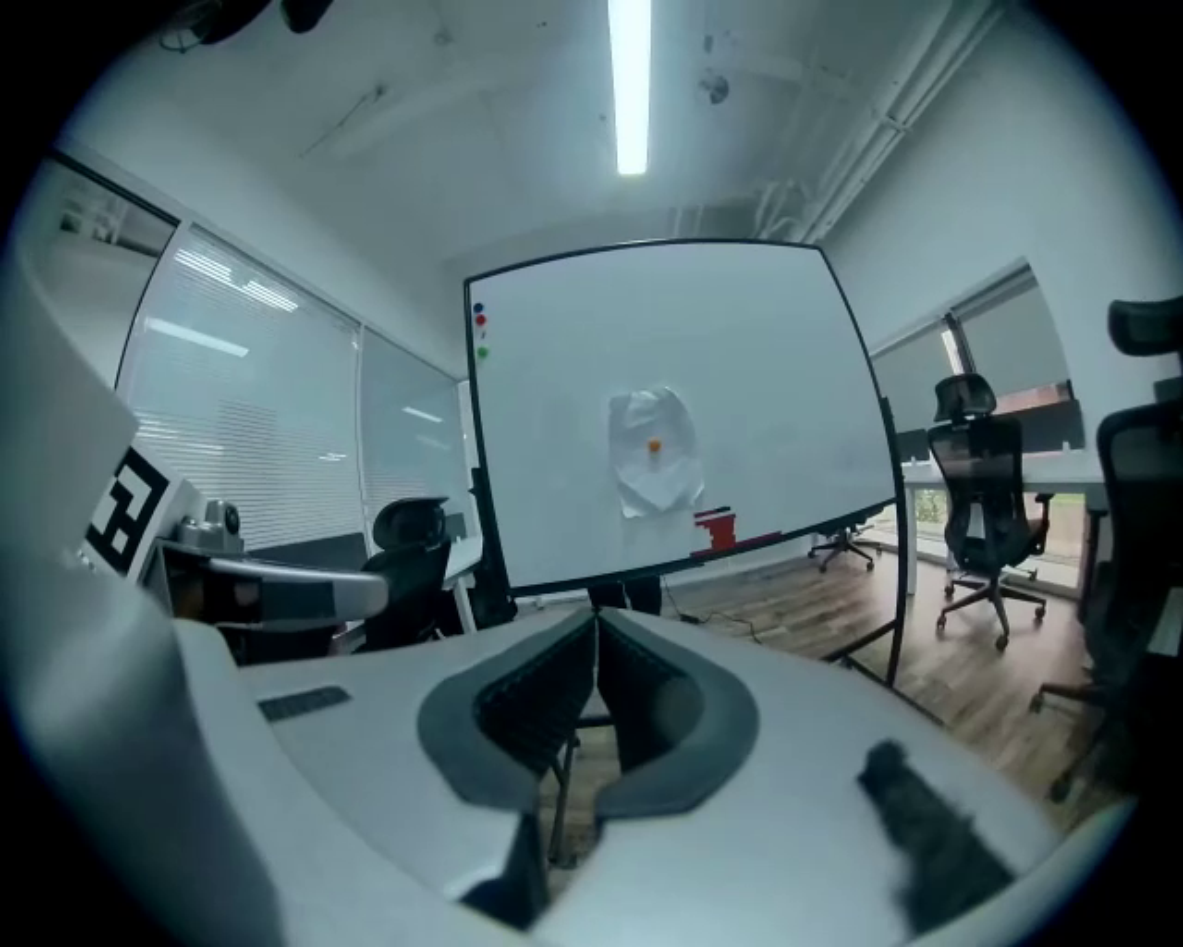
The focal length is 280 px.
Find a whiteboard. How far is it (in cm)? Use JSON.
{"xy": [749, 330], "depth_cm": 65.6}
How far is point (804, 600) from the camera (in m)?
1.619
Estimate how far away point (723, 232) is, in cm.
222.9
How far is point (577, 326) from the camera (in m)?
0.676
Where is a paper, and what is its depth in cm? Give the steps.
Location: (651, 430)
Opposite edges: (640, 390), (666, 509)
Size in pixels = √((666 - 640)² + (509 - 390)²) = 122 px
True size ≈ 29.2 cm
Depth = focal length · true size / size in pixels = 280 · 29.2 / 122 = 67.0 cm
